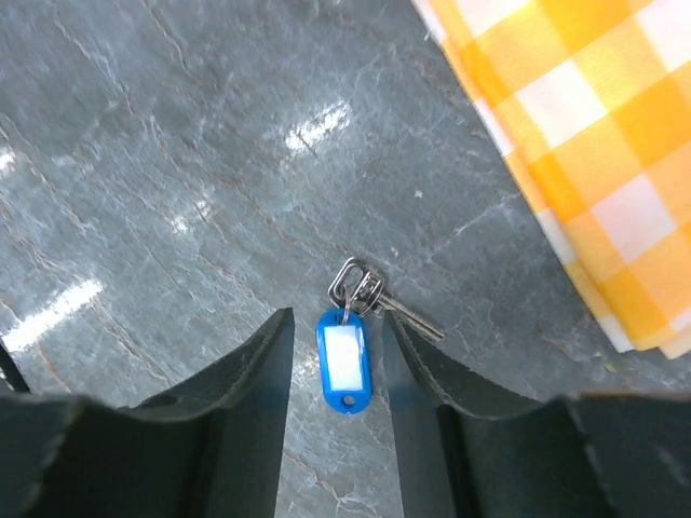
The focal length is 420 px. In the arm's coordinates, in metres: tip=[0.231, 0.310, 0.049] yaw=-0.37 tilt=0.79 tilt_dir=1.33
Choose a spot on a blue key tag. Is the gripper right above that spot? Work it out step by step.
Blue key tag: pixel (341, 345)
Going straight down, the gripper lands at: (349, 300)
Offset right in the image ≈ -0.003 m
Offset up in the image ≈ -0.019 m
Image right, in the arm's axes = (cos(yaw), sin(yaw)) = (cos(-0.37), sin(-0.37)) = (0.932, -0.362)
Image up, in the arm's axes = (-sin(yaw), cos(yaw)) = (0.362, 0.932)
Move = offset right × image right + offset up × image up = -0.003 × (0.932, -0.362) + (-0.019) × (0.362, 0.932) = (-0.010, -0.017) m
Target = tip + move = (0.231, 0.310) + (-0.010, -0.017) = (0.221, 0.293) m
Length of the move = √((-0.010)² + (-0.017)²) = 0.01972 m
Lined up (within 0.02 m)? 0.01972 < 0.02, so yes
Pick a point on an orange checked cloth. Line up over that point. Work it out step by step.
Orange checked cloth: pixel (577, 85)
Going straight down, the gripper lands at: (349, 300)
Offset right in the image ≈ 0.087 m
Offset up in the image ≈ 0.084 m
Image right, in the arm's axes = (cos(yaw), sin(yaw)) = (cos(-0.37), sin(-0.37)) = (0.932, -0.362)
Image up, in the arm's axes = (-sin(yaw), cos(yaw)) = (0.362, 0.932)
Move = offset right × image right + offset up × image up = 0.087 × (0.932, -0.362) + 0.084 × (0.362, 0.932) = (0.111, 0.047) m
Target = tip + move = (0.231, 0.310) + (0.111, 0.047) = (0.342, 0.357) m
Length of the move = √(0.111² + 0.047²) = 0.121 m
Lined up to begin with (within 0.02 m)? 0.121 ≥ 0.02, so no
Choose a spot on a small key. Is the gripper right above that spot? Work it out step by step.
Small key: pixel (368, 296)
Going straight down, the gripper lands at: (349, 300)
Offset right in the image ≈ 0.009 m
Offset up in the image ≈ 0.002 m
Image right, in the arm's axes = (cos(yaw), sin(yaw)) = (cos(-0.37), sin(-0.37)) = (0.932, -0.362)
Image up, in the arm's axes = (-sin(yaw), cos(yaw)) = (0.362, 0.932)
Move = offset right × image right + offset up × image up = 0.009 × (0.932, -0.362) + 0.002 × (0.362, 0.932) = (0.009, -0.001) m
Target = tip + move = (0.231, 0.310) + (0.009, -0.001) = (0.240, 0.309) m
Length of the move = √(0.009² + (-0.001)²) = 0.009 m
Lined up (within 0.02 m)? 0.009 < 0.02, so yes
